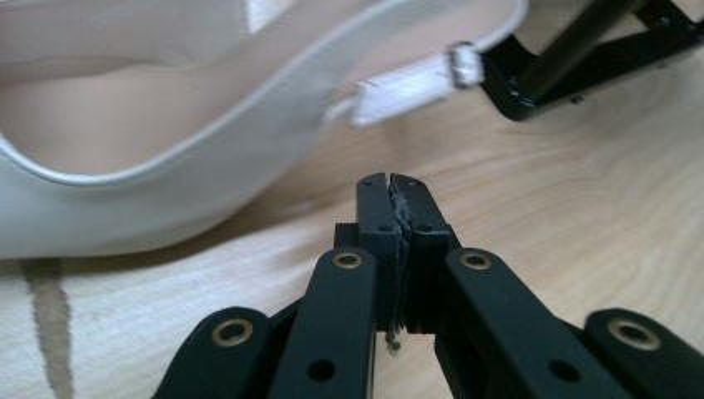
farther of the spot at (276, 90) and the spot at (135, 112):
the spot at (135, 112)
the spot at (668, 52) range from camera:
286 millimetres
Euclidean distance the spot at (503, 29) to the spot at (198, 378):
134 millimetres
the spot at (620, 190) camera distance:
210 millimetres
